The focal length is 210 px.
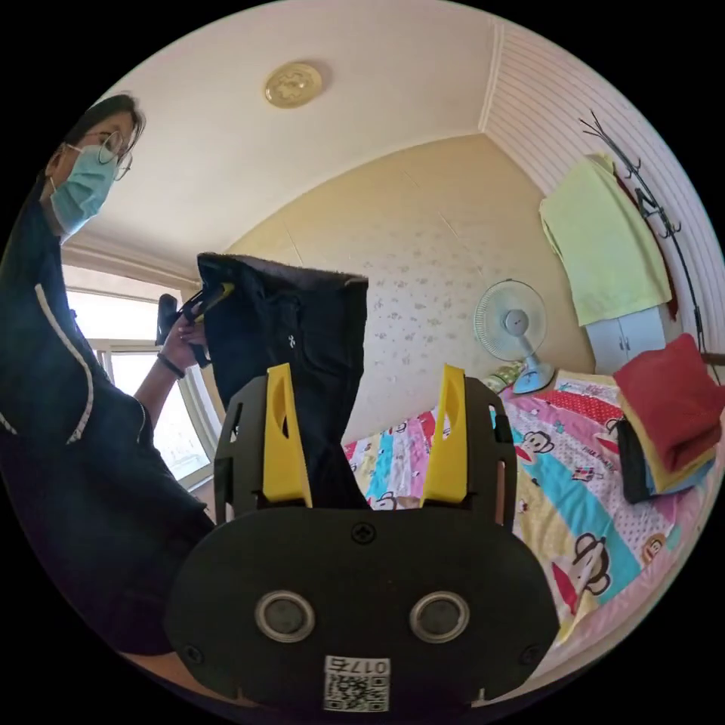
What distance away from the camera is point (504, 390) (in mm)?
1210

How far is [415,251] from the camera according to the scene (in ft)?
5.08

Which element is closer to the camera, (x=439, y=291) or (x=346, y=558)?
(x=346, y=558)

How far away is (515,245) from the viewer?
4.499 feet

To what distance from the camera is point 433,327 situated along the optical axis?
5.175ft

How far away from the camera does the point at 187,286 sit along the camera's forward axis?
6.165 ft

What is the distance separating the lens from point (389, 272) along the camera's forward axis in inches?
63.22

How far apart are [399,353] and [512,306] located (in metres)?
0.89

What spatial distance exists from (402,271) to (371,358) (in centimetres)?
75.2

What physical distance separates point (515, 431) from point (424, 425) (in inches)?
27.79

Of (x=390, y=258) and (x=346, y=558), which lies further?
(x=390, y=258)

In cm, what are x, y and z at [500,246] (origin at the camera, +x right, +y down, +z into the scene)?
(118.3, -106.1, 140.3)

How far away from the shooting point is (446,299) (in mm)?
1537

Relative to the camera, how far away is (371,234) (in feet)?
5.25

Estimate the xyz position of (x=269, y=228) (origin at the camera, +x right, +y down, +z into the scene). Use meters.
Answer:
(-0.973, -1.465, 1.773)

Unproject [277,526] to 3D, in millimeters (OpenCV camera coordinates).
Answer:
(-22, 41, 44)

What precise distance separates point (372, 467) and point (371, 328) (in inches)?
39.82

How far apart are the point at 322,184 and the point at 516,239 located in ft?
6.30

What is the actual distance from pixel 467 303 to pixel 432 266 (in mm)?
412

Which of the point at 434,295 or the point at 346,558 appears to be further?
the point at 434,295

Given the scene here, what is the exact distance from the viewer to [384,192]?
60.04 inches
